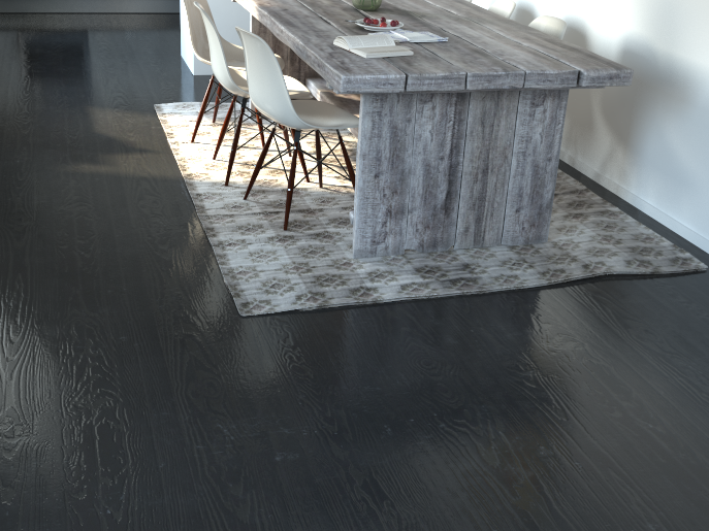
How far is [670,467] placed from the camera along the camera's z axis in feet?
8.09

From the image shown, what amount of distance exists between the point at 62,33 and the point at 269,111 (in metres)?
4.14

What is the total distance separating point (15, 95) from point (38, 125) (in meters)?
0.65

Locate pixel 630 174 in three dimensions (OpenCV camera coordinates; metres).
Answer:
(1.30, -0.43, 4.29)

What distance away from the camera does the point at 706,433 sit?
2.62m

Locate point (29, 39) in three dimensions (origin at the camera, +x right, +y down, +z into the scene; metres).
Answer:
(-2.45, -1.70, 6.84)

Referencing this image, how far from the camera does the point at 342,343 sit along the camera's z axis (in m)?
2.97

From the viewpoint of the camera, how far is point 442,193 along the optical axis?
354cm

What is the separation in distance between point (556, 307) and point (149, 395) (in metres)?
1.47

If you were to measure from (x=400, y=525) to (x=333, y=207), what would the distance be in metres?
2.04

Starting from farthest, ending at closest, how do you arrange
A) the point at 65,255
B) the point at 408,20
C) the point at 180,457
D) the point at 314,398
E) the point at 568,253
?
the point at 408,20 → the point at 568,253 → the point at 65,255 → the point at 314,398 → the point at 180,457

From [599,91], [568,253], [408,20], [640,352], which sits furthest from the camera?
[599,91]

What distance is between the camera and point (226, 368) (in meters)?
2.79

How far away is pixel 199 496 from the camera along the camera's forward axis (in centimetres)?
226

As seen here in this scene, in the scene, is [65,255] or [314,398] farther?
[65,255]

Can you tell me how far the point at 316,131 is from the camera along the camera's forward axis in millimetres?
4015

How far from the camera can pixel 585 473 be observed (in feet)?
7.95

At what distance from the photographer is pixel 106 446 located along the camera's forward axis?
2.42 meters

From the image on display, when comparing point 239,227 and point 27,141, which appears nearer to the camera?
point 239,227

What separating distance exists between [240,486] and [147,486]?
230 millimetres

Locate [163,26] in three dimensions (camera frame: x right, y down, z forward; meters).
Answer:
(-1.60, -2.01, 7.59)

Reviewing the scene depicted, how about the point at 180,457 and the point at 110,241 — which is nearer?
the point at 180,457

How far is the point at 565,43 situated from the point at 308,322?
5.32 feet
